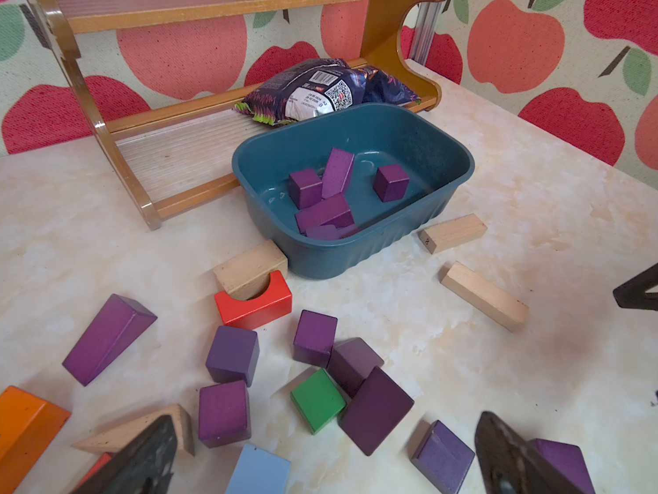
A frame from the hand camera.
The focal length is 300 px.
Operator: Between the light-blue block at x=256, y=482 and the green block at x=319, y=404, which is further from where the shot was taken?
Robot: the green block
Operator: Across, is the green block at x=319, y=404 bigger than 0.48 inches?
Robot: yes
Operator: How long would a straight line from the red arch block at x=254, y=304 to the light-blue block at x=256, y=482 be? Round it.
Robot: roughly 4 inches
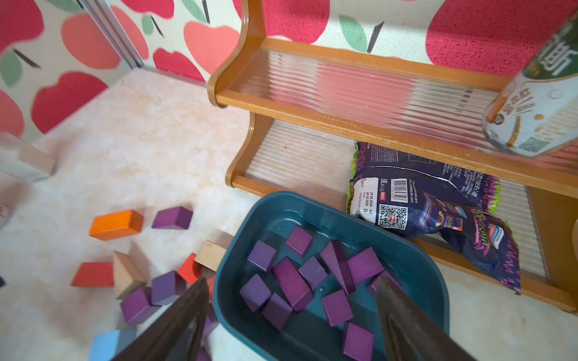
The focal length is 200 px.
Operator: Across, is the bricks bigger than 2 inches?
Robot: no
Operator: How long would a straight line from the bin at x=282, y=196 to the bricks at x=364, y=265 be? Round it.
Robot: roughly 5 inches
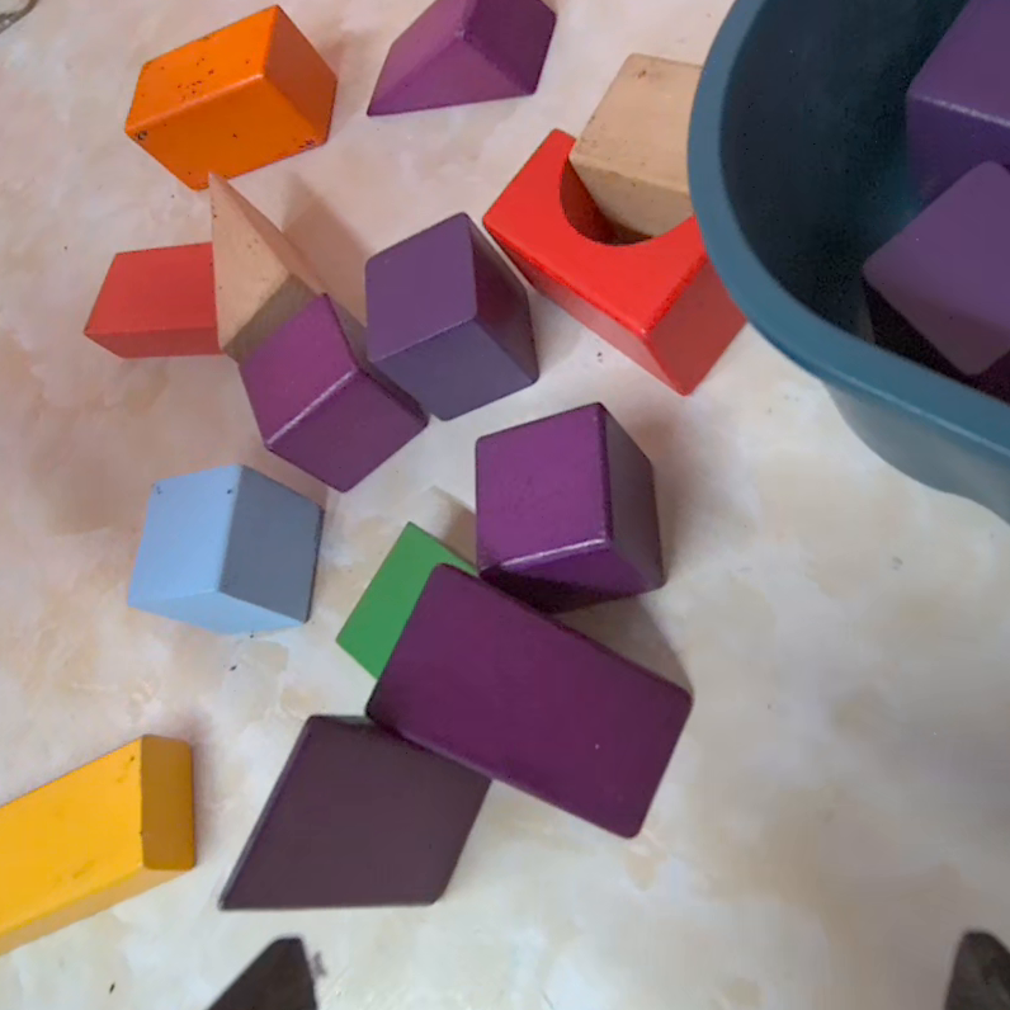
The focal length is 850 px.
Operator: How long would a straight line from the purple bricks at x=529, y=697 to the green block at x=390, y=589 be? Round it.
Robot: roughly 2 inches
